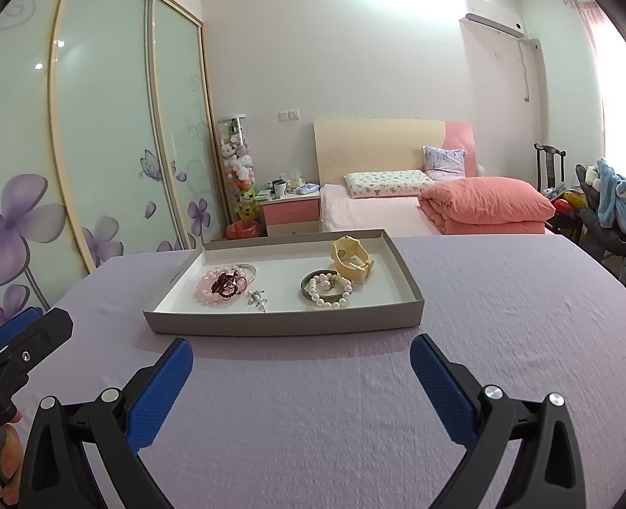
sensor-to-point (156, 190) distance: 4.3 feet
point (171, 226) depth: 4.8 feet
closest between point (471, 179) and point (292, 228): point (471, 179)
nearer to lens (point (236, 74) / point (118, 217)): point (118, 217)
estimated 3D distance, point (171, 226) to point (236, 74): 4.8 feet
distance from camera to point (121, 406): 0.2 feet
